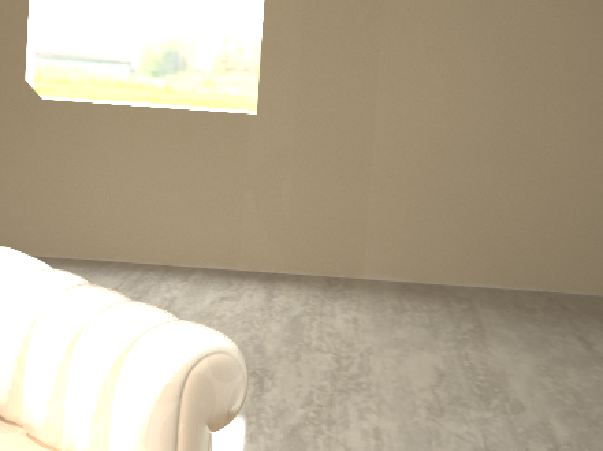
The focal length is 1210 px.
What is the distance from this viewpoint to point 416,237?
4678 mm

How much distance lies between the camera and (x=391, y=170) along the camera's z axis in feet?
15.2

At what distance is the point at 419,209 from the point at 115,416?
10.7ft

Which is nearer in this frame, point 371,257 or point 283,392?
point 283,392

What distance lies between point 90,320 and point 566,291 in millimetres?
3367

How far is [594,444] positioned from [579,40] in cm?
206

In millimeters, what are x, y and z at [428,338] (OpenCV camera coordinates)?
(399, 351, 3851)

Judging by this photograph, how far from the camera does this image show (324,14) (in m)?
4.54

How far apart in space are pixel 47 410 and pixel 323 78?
308cm

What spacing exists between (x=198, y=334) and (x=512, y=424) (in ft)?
5.63

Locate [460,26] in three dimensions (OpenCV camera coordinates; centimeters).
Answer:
(60, -75, 455)

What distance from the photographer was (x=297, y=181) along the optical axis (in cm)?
464

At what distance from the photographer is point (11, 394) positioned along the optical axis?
173cm

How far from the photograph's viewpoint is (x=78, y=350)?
1.59m

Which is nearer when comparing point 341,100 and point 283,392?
point 283,392

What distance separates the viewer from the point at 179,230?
467 cm

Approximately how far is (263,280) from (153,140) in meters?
0.68

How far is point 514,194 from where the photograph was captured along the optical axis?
4.65m

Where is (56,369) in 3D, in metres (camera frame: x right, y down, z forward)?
(-0.33, 0.19, 1.63)

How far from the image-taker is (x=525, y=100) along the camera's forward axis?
460cm
